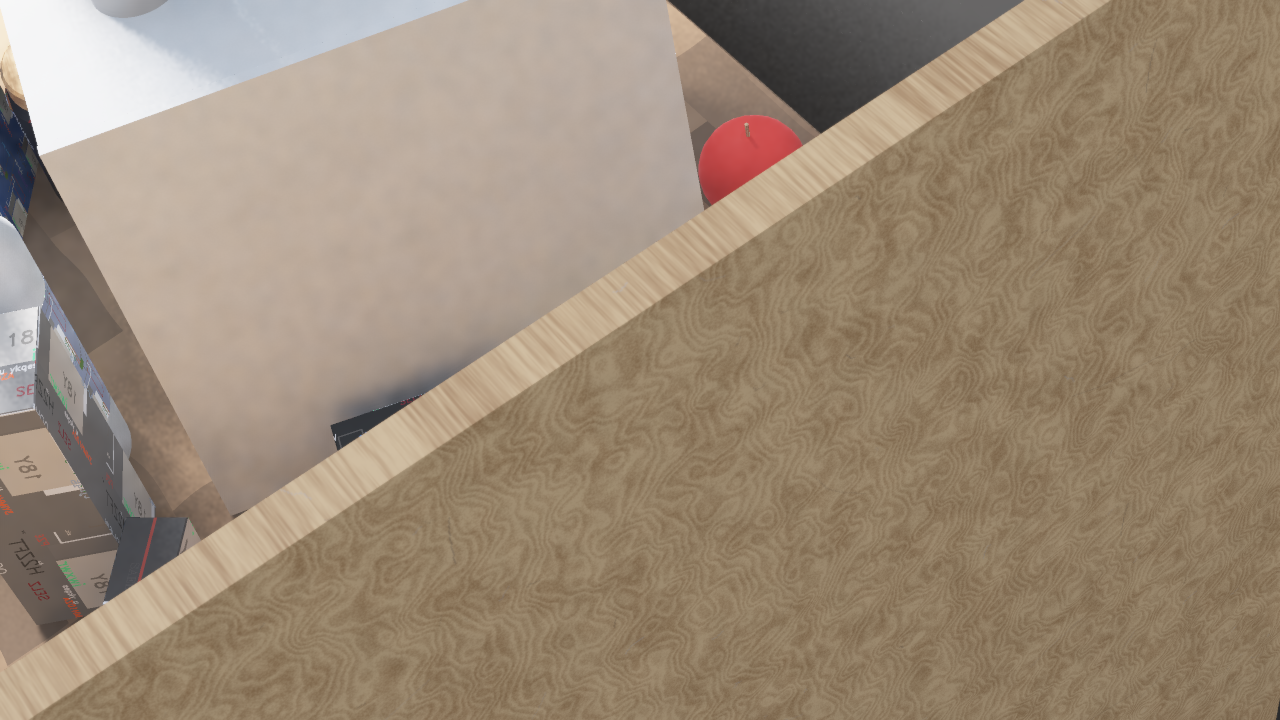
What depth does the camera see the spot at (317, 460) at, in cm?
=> 131
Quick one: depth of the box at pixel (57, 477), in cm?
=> 119
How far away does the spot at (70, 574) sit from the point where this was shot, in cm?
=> 126
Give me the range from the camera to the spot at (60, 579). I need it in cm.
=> 126
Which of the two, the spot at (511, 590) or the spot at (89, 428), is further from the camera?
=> spot at (89, 428)
